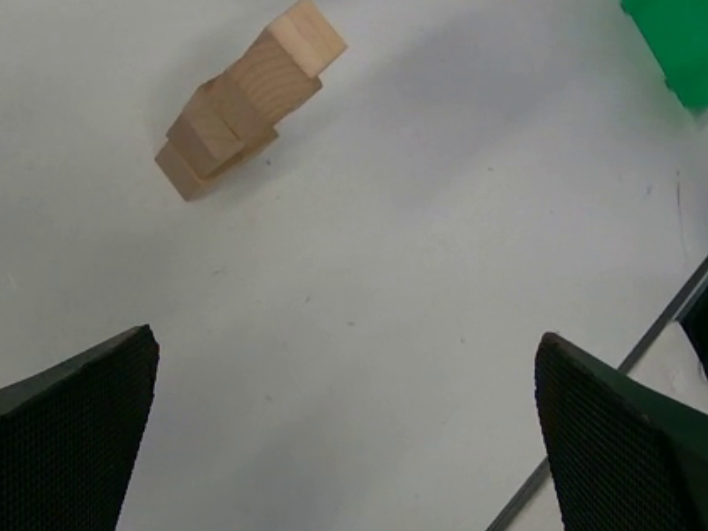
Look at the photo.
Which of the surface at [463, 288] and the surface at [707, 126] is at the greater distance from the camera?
The surface at [707, 126]
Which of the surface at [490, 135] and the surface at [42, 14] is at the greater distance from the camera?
The surface at [490, 135]
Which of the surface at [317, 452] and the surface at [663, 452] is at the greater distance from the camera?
The surface at [317, 452]
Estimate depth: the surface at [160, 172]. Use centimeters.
37.2 centimetres
